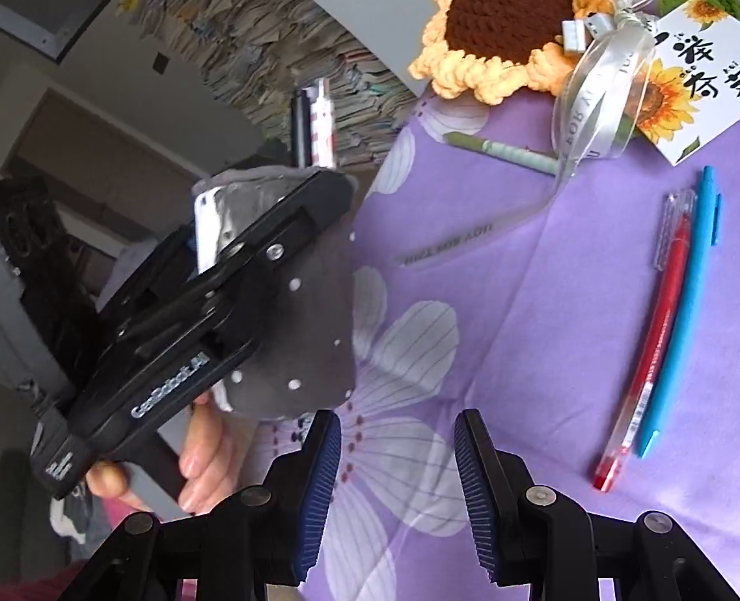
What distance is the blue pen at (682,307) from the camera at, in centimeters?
The blue pen at (682,307) has a depth from the camera of 12.9 centimeters.
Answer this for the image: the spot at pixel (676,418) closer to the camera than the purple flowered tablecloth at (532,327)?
Yes
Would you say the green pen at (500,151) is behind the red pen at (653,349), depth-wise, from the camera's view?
Yes
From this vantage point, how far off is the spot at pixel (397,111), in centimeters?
The camera depth at the spot at pixel (397,111) is 102.7 centimeters.
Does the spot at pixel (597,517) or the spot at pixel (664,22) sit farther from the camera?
Ranking the spot at pixel (597,517) and the spot at pixel (664,22) by depth, the farther comes out as the spot at pixel (664,22).
